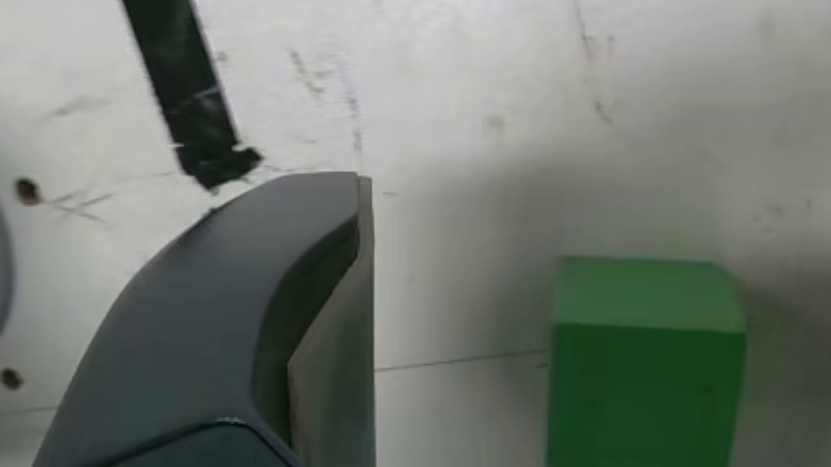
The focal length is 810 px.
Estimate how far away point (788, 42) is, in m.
0.18
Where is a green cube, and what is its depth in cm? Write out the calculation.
Pixel: (645, 329)
Endpoints: (551, 366), (741, 377)
Apparent size = sqrt((741 - 551)^2 + (377 - 366)^2) = 190 px
Real size ≈ 3.9 cm
Distance from the camera = focal length * real size / apparent size = 810 * 3.9 / 190 = 16.6 cm
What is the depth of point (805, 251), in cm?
19.5
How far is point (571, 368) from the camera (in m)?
0.18
